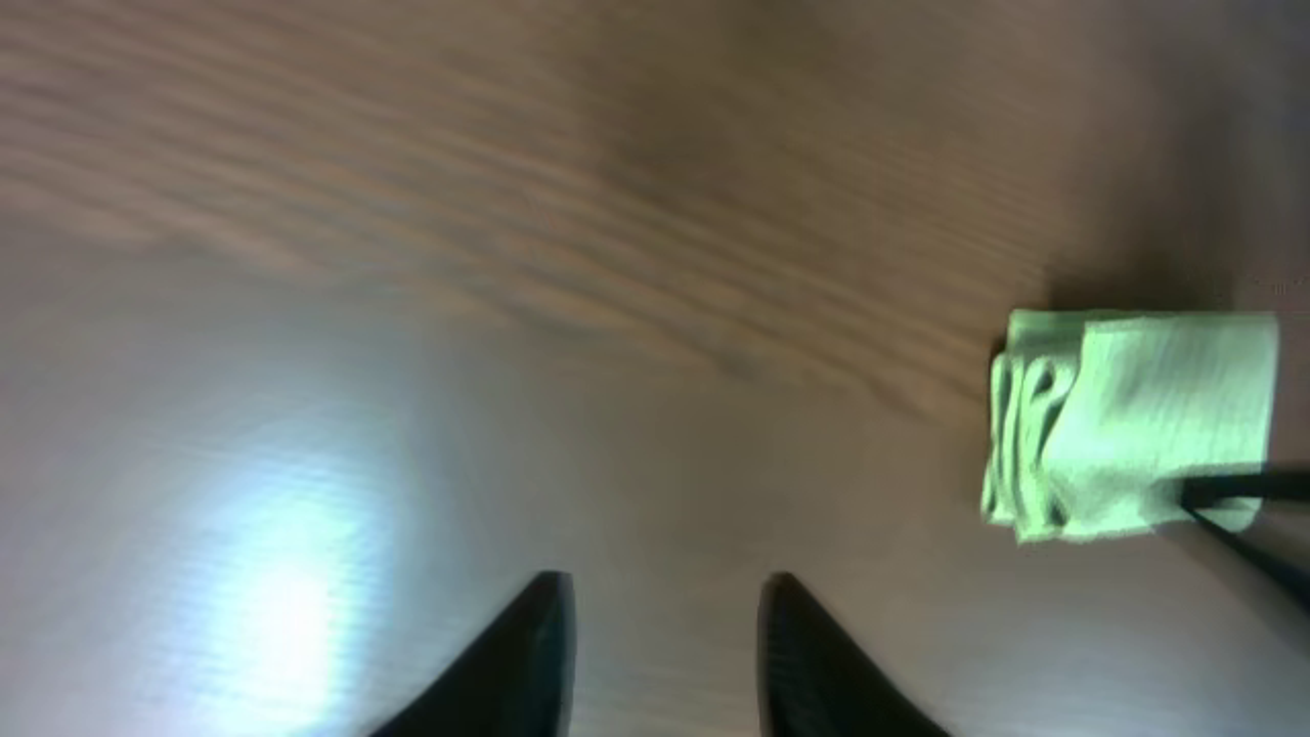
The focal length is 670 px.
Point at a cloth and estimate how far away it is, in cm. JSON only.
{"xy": [1130, 392], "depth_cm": 32.0}
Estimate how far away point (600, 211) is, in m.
0.278
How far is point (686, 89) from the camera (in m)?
0.280
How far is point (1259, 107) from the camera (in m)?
0.359
